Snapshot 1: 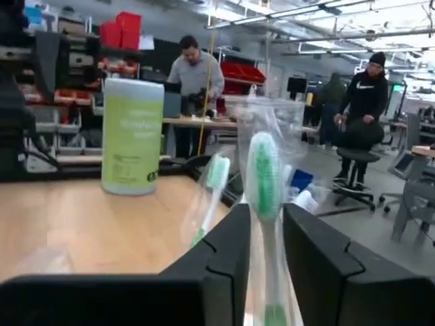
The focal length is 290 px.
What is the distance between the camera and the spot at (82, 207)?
0.50 m
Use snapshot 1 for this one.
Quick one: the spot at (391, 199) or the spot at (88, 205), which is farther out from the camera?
The spot at (391, 199)
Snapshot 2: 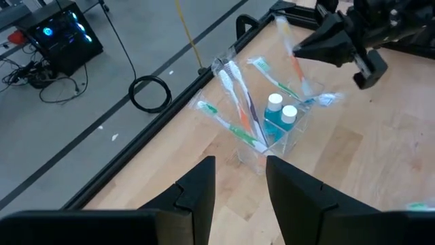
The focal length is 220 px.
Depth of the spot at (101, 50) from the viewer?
2.20 m
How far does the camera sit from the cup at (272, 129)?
0.38 m
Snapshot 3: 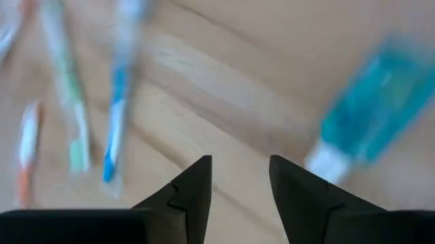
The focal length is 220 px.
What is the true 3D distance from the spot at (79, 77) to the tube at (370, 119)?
0.26 m
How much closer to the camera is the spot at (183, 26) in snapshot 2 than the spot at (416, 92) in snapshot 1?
2.47 m
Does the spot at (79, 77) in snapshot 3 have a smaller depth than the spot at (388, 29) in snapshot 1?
Yep
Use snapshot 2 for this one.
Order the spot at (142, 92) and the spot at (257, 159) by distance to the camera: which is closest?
The spot at (257, 159)
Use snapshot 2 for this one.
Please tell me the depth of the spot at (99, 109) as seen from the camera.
1.72 m
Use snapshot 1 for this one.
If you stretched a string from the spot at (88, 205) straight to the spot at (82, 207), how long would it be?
0.01 m
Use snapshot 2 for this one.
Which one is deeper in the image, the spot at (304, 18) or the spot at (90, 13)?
The spot at (90, 13)
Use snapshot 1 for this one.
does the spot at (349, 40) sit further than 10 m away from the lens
Nope
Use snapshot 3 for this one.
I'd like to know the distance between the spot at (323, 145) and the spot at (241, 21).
0.11 m
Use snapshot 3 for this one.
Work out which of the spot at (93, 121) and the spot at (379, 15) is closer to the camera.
The spot at (379, 15)
